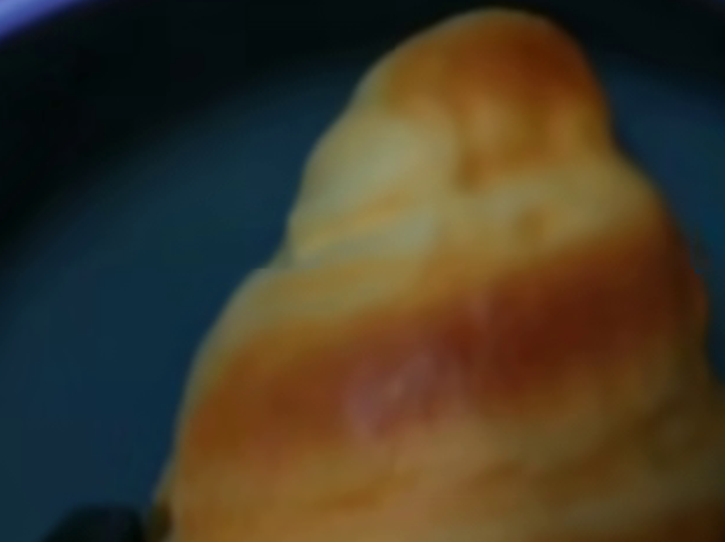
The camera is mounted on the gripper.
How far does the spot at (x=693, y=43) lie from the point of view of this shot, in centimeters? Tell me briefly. Maybe 14.0 centimeters.
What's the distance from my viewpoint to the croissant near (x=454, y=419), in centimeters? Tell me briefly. 9.9 centimeters from the camera.
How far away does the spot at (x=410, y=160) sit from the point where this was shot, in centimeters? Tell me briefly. Its depth is about 11.1 centimeters.
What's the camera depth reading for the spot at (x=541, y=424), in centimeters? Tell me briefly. The spot at (x=541, y=424) sits about 10.0 centimeters away.
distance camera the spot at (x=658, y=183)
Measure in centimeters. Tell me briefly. Close to 15.5 centimeters.
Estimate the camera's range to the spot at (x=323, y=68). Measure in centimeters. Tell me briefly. It's 14.5 centimeters away.
